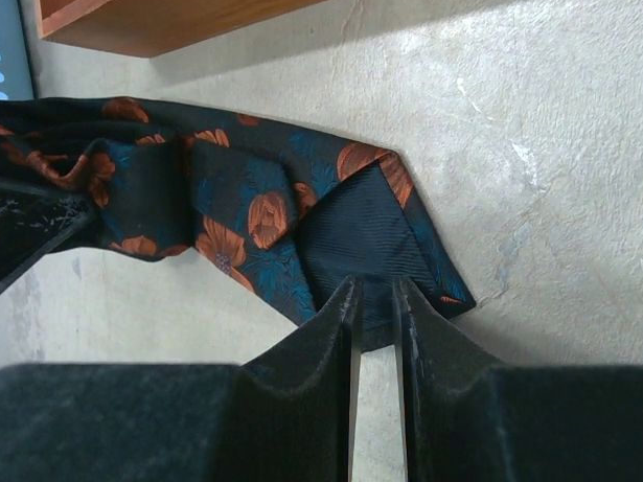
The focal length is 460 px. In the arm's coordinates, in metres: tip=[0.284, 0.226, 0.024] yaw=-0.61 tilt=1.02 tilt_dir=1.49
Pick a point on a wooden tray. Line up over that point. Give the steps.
Wooden tray: pixel (132, 17)
Spot straight below the gripper: (386, 283)
Error right in the picture ≈ -0.092 m
Error up in the picture ≈ 0.099 m
Picture right, in the arm's axes = (cos(yaw), sin(yaw)) = (cos(-0.61), sin(-0.61)) = (0.820, -0.573)
Picture up, in the arm's axes = (-sin(yaw), cos(yaw)) = (0.573, 0.820)
Move = error right × picture right + error up × picture up = -0.092 × (0.820, -0.573) + 0.099 × (0.573, 0.820) = (-0.019, 0.134) m
Target = tip + move = (0.284, 0.226) + (-0.019, 0.134) = (0.265, 0.360) m
Length of the move = √((-0.019)² + 0.134²) = 0.135 m
Lined up to begin with (within 0.02 m)? 0.135 ≥ 0.02, so no
